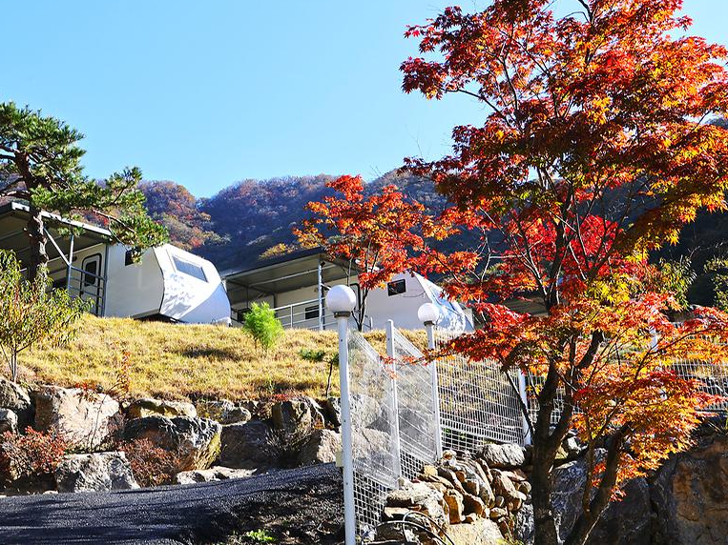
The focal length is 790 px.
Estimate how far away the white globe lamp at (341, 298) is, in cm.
705.1
